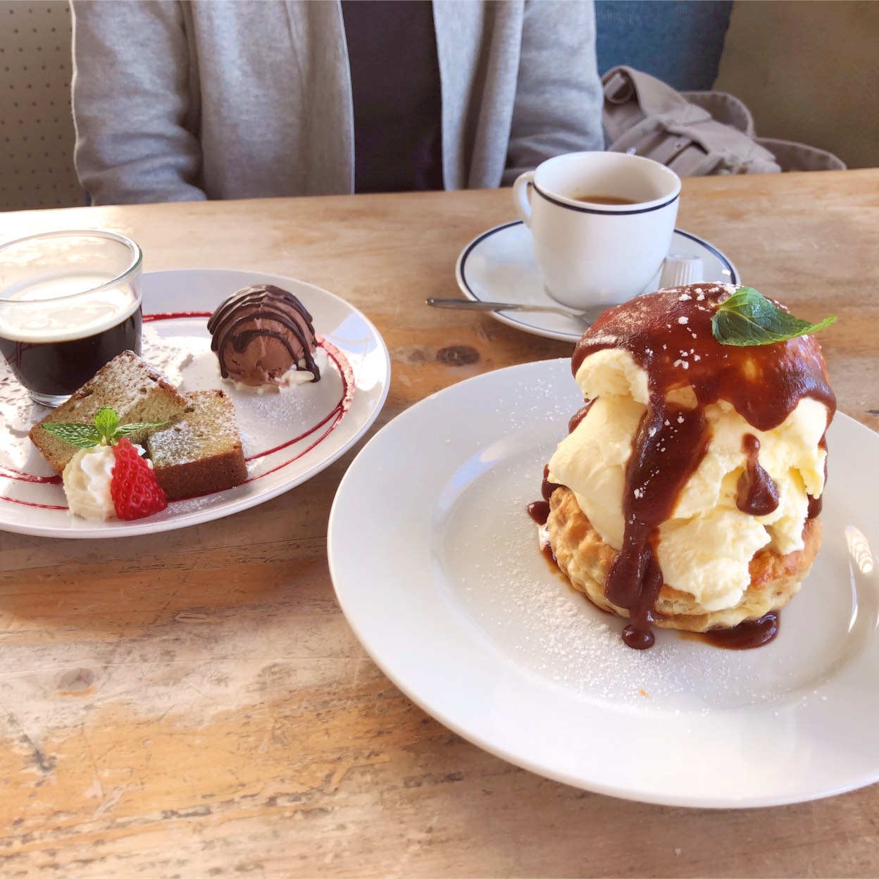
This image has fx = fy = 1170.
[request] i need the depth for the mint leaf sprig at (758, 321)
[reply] The mint leaf sprig at (758, 321) appears at a camera distance of 0.40 meters.
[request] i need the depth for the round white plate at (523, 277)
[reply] The round white plate at (523, 277) appears at a camera distance of 0.63 meters.
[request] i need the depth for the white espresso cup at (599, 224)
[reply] The white espresso cup at (599, 224) appears at a camera distance of 0.56 meters.
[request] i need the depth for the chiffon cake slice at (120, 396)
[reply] The chiffon cake slice at (120, 396) appears at a camera distance of 0.51 meters.
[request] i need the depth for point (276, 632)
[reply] Point (276, 632) appears at a camera distance of 0.43 meters.
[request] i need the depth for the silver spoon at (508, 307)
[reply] The silver spoon at (508, 307) appears at a camera distance of 0.59 meters.
